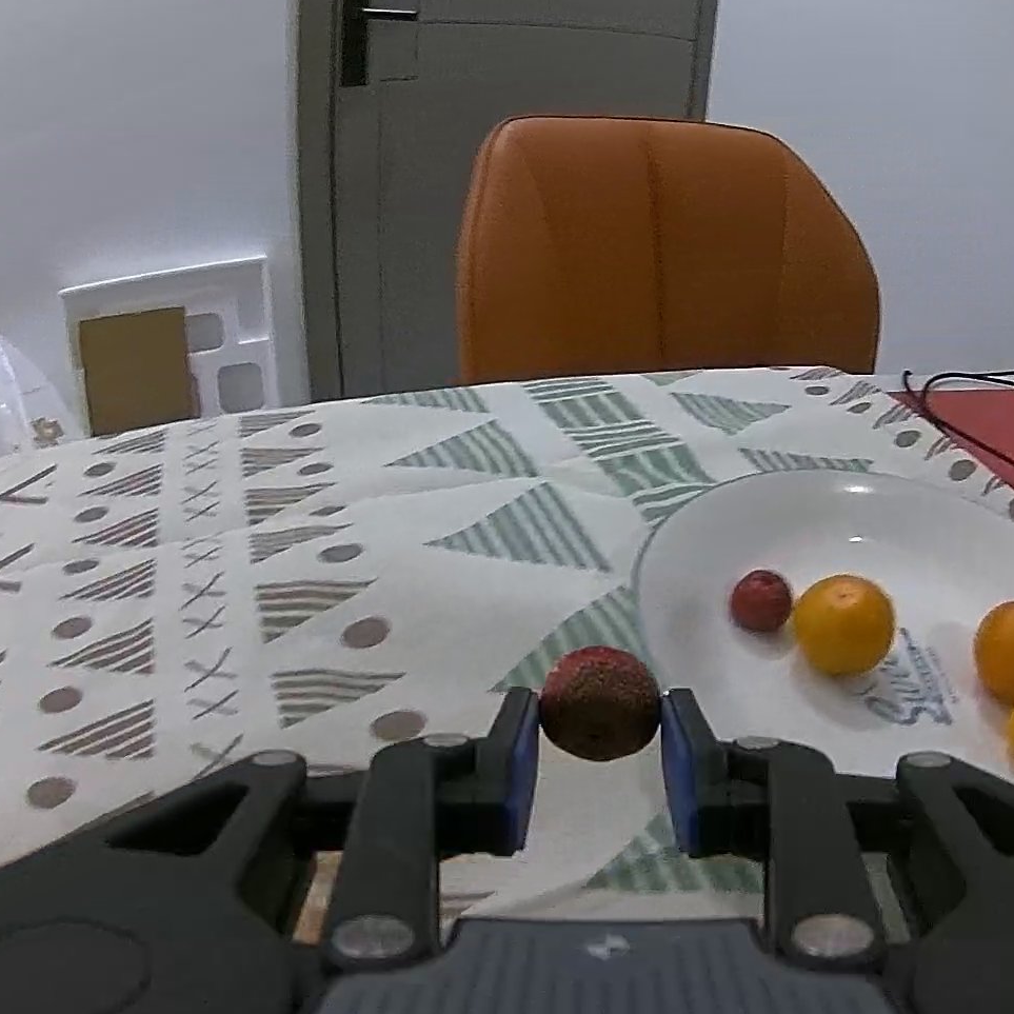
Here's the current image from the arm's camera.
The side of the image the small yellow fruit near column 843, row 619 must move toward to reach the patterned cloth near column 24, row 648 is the left.
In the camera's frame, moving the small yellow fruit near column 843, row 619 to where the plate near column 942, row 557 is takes 0.067 m to the right, 0.019 m up and 0.060 m forward.
